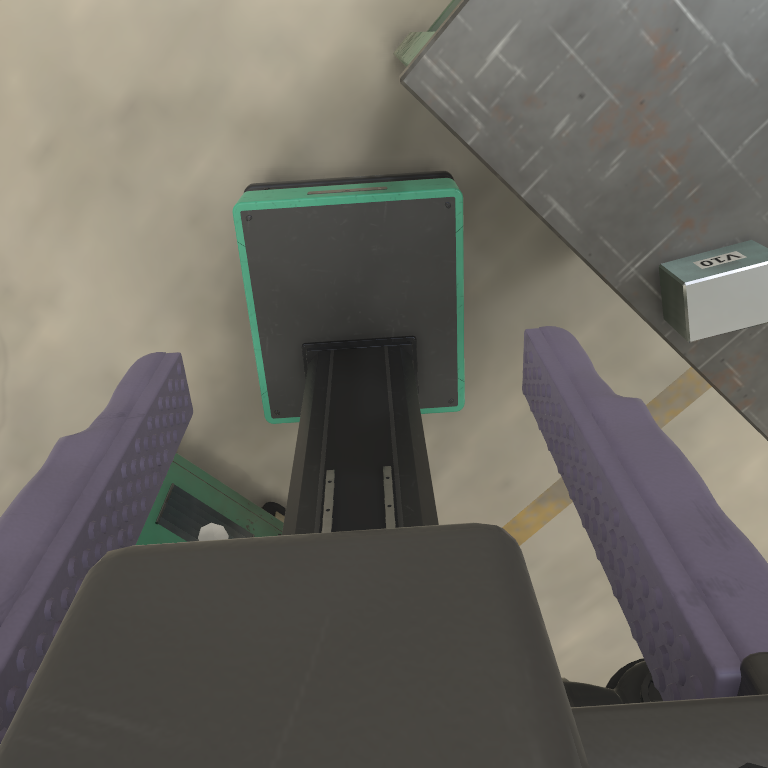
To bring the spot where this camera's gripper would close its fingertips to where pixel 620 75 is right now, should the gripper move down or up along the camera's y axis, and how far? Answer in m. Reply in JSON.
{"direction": "up", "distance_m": 0.259}

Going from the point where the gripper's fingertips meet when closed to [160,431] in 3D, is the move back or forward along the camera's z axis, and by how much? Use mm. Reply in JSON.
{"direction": "back", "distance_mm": 23}

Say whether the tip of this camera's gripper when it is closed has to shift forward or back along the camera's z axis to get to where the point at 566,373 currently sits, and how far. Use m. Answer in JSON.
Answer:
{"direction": "back", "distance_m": 0.027}

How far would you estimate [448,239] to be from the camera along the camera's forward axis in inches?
47.88

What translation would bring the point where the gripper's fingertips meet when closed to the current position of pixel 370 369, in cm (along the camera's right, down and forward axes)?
(-1.6, -2.2, 103.2)

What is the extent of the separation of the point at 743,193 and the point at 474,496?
122.1cm

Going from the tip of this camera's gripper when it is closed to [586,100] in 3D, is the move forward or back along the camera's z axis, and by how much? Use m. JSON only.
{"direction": "forward", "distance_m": 0.429}

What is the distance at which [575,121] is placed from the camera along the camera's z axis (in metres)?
0.605

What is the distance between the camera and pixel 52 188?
4.564 ft

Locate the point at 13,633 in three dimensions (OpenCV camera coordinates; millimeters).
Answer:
(-46, 31, 87)

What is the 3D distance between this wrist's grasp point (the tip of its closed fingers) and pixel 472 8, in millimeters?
503

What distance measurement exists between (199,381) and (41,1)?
2.585ft

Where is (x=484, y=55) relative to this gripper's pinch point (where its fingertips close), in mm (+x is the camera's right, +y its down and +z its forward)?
(91, -271, 410)

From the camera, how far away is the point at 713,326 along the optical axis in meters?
0.631

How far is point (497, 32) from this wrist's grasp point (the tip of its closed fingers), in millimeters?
504

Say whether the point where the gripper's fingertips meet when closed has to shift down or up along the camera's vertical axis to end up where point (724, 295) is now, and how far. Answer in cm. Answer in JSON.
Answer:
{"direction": "up", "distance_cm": 7.6}

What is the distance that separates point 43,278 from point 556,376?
5.084 ft

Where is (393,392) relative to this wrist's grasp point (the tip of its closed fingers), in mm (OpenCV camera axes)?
(22, 17, 951)

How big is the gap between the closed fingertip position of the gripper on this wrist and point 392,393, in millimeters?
949

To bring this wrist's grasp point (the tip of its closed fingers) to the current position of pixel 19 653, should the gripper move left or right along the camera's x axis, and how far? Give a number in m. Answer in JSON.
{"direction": "left", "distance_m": 0.038}
